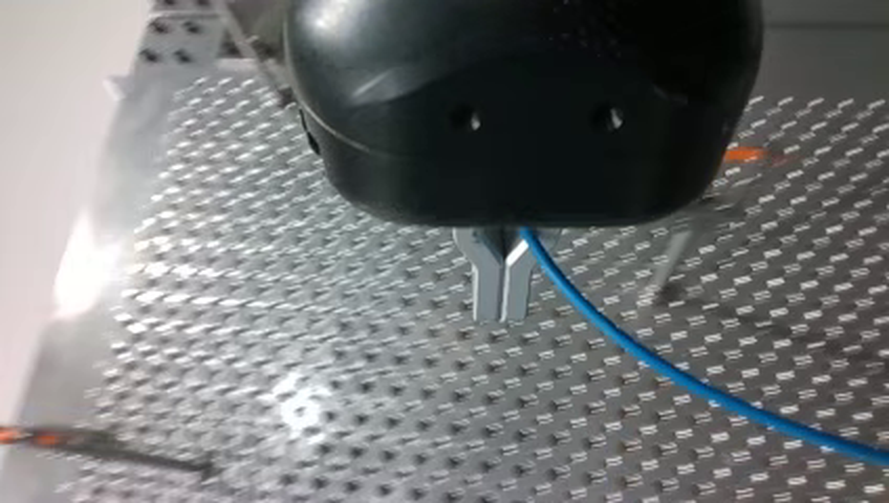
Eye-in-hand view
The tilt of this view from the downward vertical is 25 degrees.
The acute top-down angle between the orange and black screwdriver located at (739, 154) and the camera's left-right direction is 8 degrees.
